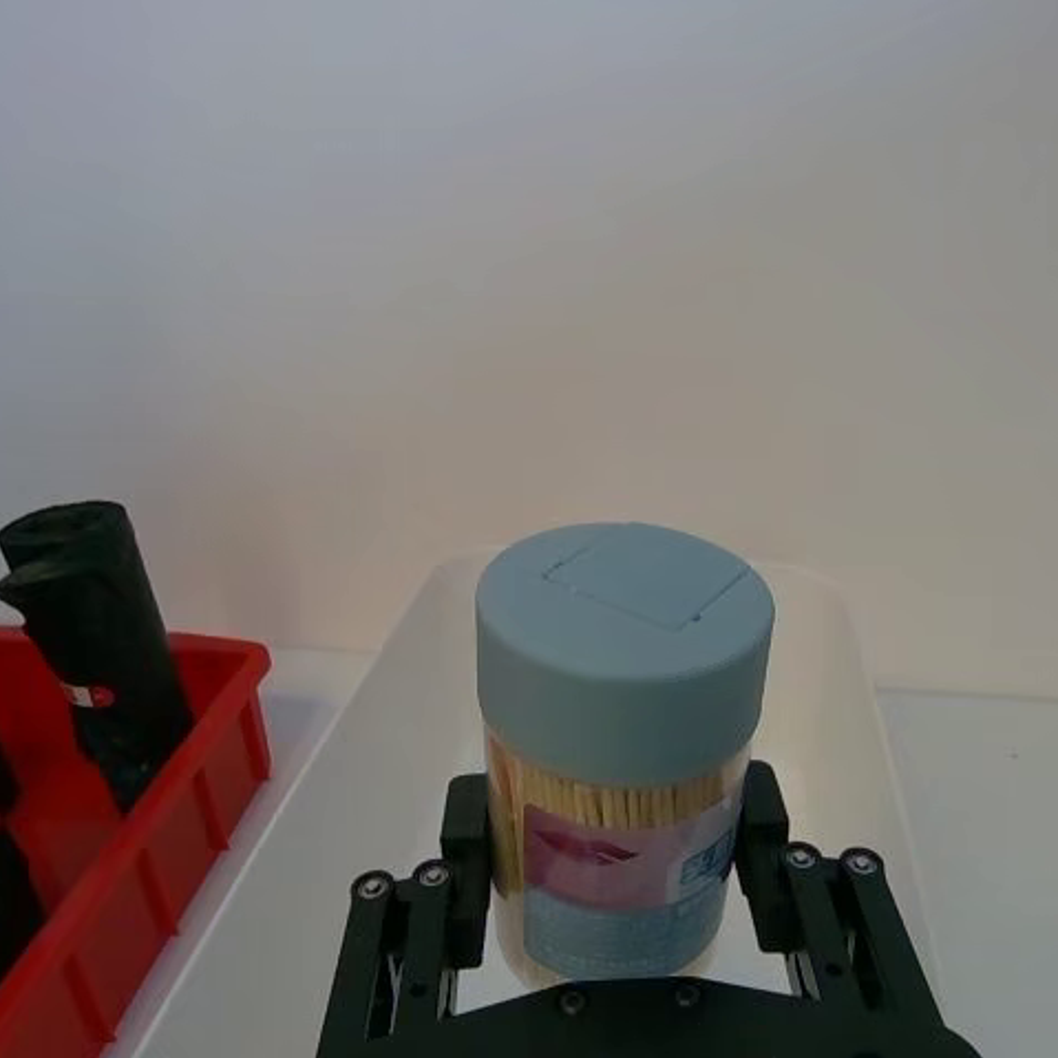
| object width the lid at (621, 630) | 4.2 cm |
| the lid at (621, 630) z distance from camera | 12.3 cm |
